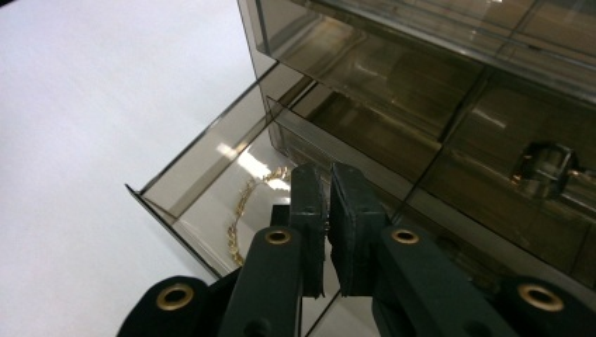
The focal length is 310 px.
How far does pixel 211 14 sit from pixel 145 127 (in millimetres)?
128

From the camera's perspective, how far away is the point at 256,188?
0.175 metres

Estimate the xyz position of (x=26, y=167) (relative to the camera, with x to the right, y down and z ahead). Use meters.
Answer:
(-0.177, 0.000, 0.198)

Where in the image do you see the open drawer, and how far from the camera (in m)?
(204, 190), 0.136 m

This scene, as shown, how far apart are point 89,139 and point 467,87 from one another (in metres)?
0.225

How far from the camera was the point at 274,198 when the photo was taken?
0.560 ft

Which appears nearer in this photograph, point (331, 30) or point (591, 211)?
point (591, 211)

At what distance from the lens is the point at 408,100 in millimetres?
89

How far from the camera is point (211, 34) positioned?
0.255 metres

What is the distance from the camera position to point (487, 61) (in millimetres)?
67

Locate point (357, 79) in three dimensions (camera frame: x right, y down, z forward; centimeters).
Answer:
(1.9, -2.8, 9.8)

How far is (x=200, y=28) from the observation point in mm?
261

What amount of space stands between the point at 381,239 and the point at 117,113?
8.47 inches

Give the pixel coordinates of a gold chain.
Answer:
(242, 211)

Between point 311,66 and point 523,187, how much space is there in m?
0.073

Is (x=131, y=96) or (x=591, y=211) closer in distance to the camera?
(x=591, y=211)

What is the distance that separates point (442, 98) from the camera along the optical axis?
0.081m

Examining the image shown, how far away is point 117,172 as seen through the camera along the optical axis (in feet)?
0.622

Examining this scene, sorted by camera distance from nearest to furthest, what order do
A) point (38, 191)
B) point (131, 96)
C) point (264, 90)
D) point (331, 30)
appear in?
1. point (331, 30)
2. point (264, 90)
3. point (38, 191)
4. point (131, 96)
